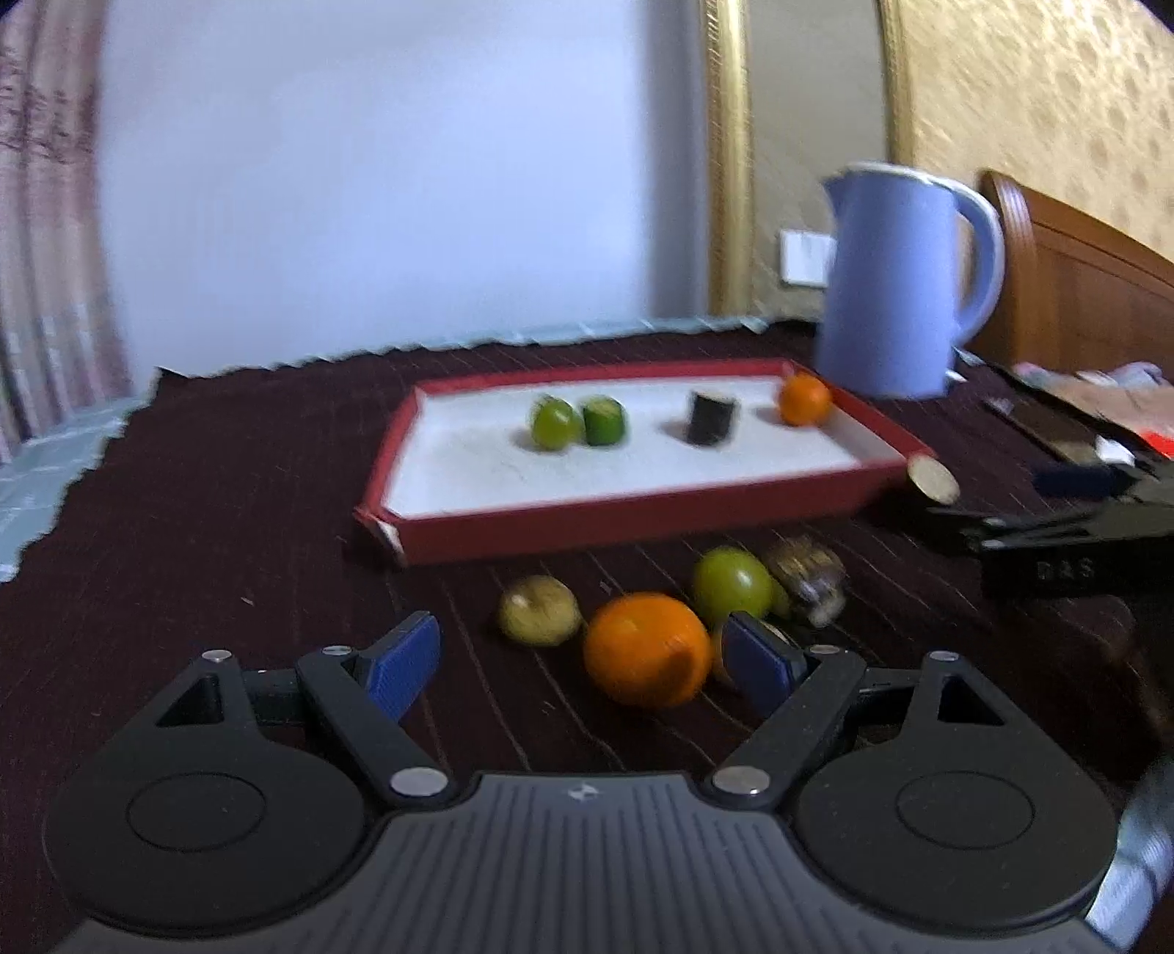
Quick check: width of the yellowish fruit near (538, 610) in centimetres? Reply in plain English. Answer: Side to side, the width of the yellowish fruit near (538, 610) is about 3.2 centimetres.
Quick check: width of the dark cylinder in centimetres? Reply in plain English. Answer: Side to side, the width of the dark cylinder is about 3.2 centimetres.
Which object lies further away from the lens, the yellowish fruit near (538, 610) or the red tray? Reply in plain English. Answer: Of the two, the yellowish fruit near (538, 610) and the red tray, the farther is the red tray.
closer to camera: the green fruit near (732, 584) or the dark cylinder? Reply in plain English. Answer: The nearer to the camera, of the green fruit near (732, 584) and the dark cylinder, is the green fruit.
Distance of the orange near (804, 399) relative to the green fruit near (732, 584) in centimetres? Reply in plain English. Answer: The distance separating the green fruit near (732, 584) and the orange is roughly 23.0 centimetres.
